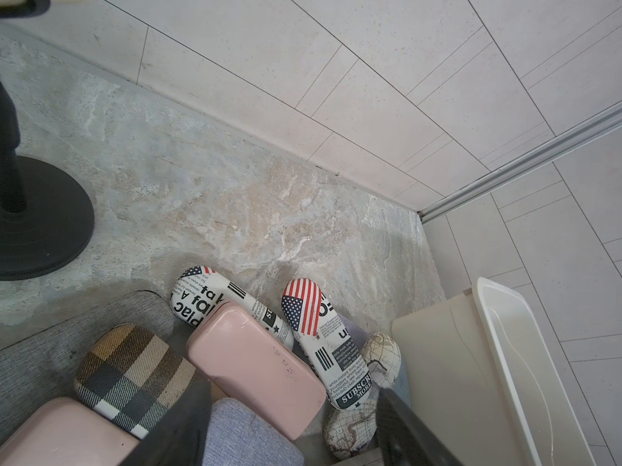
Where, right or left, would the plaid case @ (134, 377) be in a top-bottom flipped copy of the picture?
Left.
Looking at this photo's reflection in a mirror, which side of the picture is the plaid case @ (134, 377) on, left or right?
Right.
